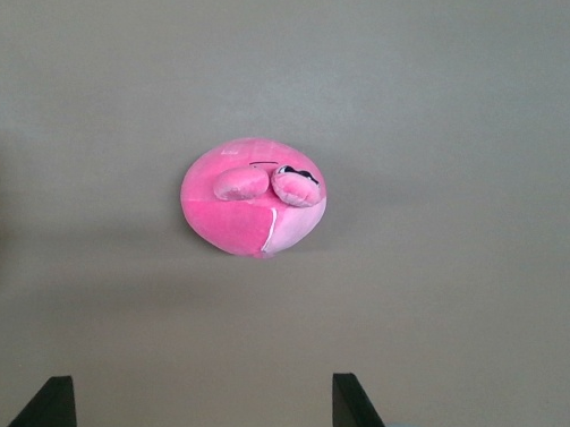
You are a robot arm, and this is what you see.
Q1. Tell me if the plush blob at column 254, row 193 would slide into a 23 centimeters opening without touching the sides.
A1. Yes.

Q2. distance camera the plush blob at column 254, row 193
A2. Estimated at 46.4 centimeters.

